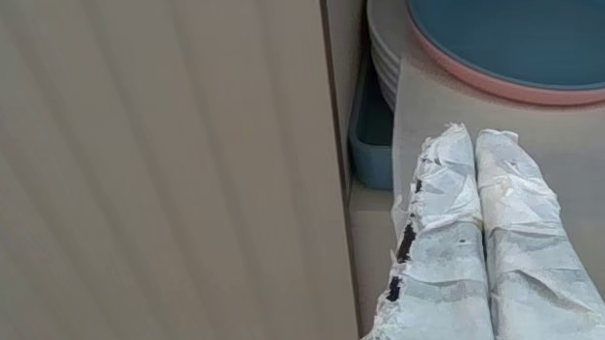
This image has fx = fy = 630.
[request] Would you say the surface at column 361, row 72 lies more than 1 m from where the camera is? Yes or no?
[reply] No.
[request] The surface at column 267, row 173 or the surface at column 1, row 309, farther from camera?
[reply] The surface at column 1, row 309.
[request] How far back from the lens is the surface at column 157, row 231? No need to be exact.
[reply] 0.43 m.
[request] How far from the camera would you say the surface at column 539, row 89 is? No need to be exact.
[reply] 0.36 m.
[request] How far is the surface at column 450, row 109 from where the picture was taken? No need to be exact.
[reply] 0.39 m.
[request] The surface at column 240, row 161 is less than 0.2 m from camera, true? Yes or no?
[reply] No.
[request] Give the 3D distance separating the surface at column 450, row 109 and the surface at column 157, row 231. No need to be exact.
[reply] 0.21 m.
